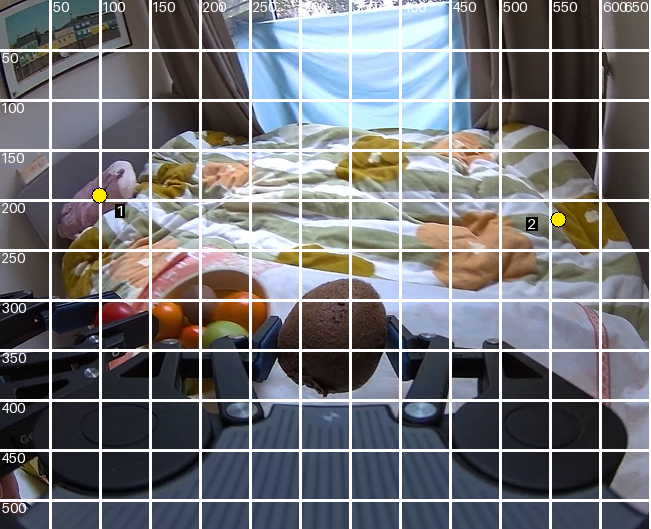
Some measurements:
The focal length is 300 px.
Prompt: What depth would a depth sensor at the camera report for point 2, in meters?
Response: Approximately 0.603 meters.

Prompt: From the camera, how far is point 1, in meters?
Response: Approximately 0.925 meters.

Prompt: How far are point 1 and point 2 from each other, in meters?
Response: Approximately 1.520 meters.

